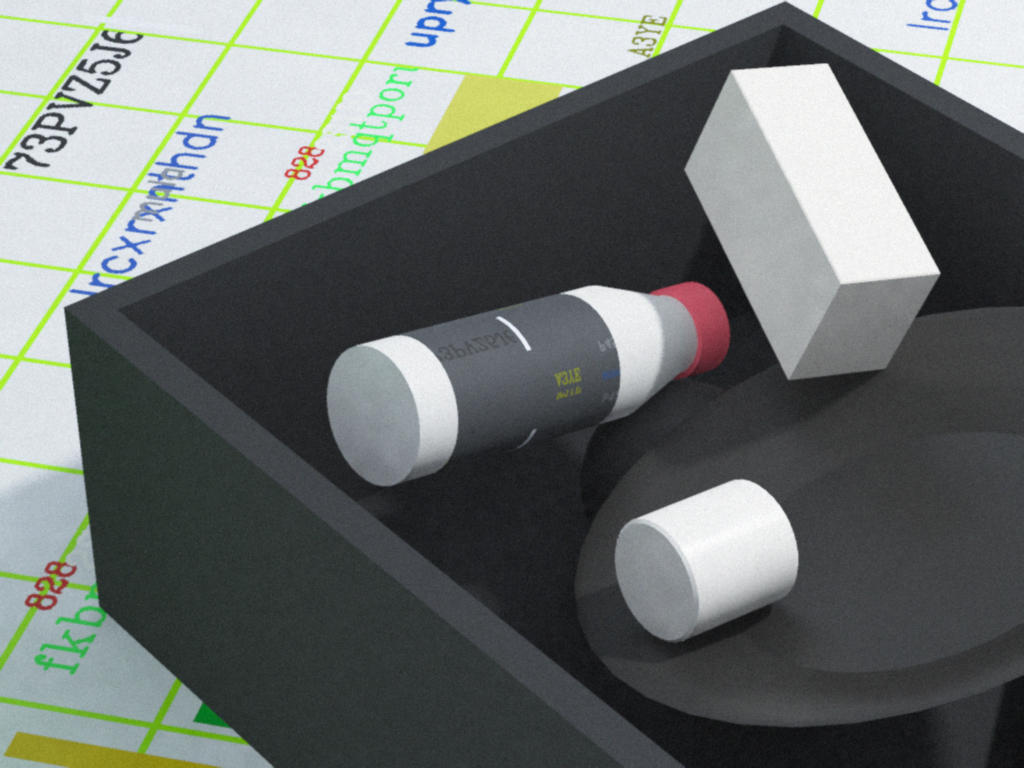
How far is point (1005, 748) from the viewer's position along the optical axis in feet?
3.265

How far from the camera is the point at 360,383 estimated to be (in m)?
0.969

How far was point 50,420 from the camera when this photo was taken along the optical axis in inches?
45.15

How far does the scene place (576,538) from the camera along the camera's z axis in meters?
1.083

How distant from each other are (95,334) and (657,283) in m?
0.247

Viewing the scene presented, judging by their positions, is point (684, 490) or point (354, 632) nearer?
point (354, 632)

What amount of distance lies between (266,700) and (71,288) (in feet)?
0.926

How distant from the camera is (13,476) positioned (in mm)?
1121

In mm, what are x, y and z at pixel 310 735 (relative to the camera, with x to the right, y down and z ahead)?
(-61, 106, 967)

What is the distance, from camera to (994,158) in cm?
106.4

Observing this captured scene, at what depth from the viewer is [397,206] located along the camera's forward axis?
1.047 metres

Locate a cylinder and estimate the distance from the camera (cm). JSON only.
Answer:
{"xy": [706, 560], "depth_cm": 92.2}

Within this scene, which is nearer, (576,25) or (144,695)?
(144,695)

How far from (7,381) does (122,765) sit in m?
0.214

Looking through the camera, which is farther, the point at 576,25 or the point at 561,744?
the point at 576,25

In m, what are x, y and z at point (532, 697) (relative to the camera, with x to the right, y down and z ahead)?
(0.005, 0.082, 0.845)

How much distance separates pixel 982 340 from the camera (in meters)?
1.014

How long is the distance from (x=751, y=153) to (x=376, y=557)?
20.7 centimetres
